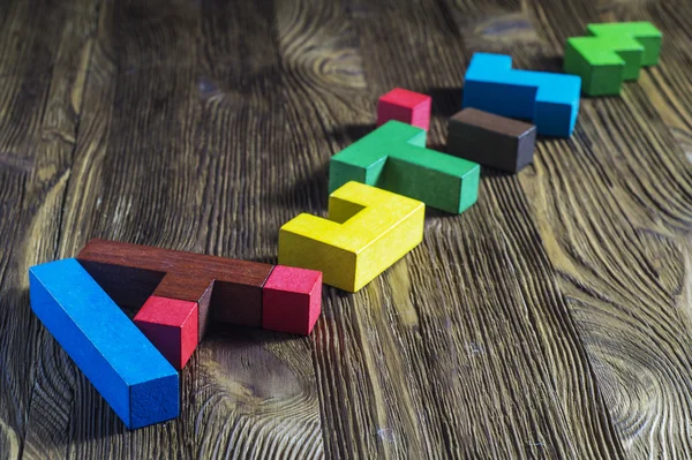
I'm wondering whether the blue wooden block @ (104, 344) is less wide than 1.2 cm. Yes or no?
no
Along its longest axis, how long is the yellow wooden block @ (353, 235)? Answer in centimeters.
6.3 cm
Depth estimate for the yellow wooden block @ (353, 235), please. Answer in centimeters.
64.8 cm
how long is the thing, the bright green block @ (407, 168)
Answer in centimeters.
6.6 cm
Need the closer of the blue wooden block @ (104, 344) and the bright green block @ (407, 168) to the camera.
the blue wooden block
